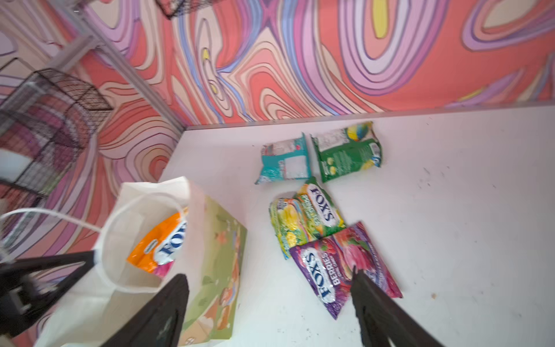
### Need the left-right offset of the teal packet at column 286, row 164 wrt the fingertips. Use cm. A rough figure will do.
4 cm right

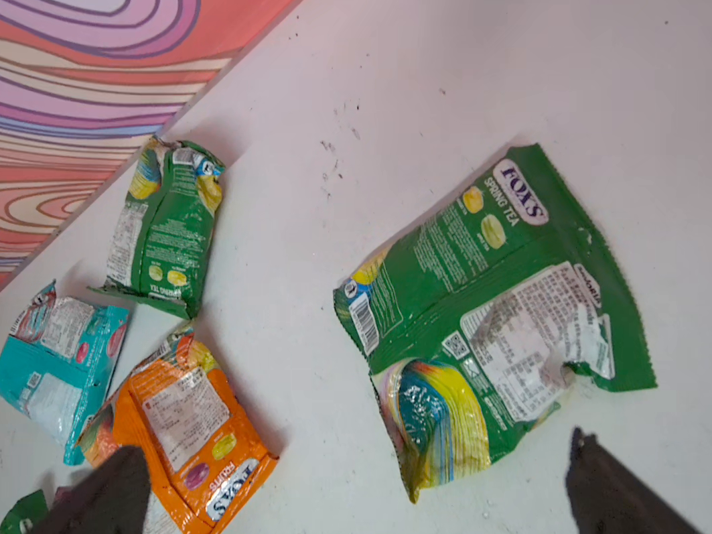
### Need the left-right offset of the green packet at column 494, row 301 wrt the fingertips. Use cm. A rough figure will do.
7 cm right

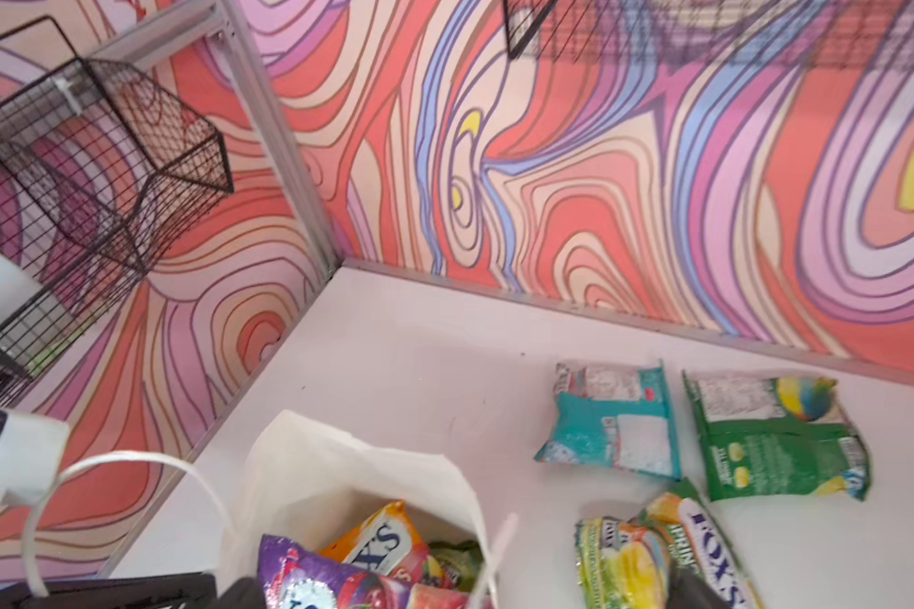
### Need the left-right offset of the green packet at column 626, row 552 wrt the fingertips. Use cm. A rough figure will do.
14 cm right

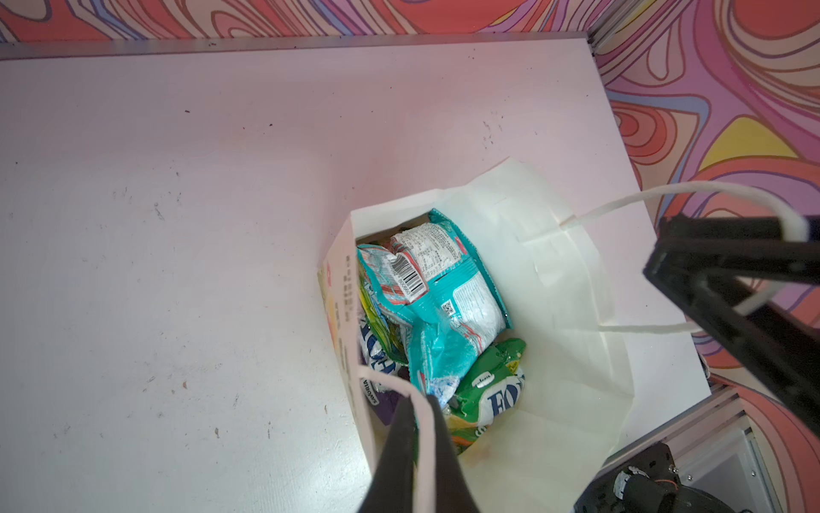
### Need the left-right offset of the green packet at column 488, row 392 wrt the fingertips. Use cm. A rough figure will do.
7 cm right

